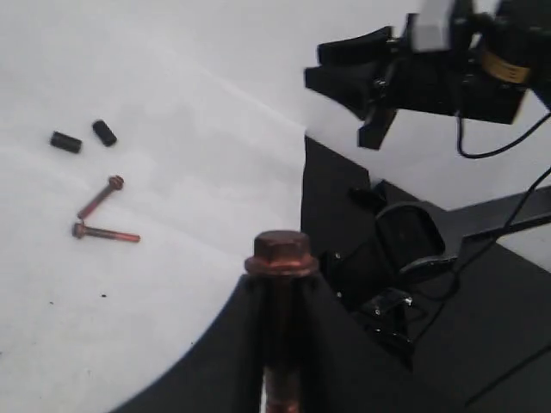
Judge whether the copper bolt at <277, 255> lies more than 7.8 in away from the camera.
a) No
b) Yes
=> a) No
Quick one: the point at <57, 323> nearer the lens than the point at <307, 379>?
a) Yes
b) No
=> b) No
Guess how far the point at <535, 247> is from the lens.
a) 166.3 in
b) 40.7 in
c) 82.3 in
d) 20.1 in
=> b) 40.7 in
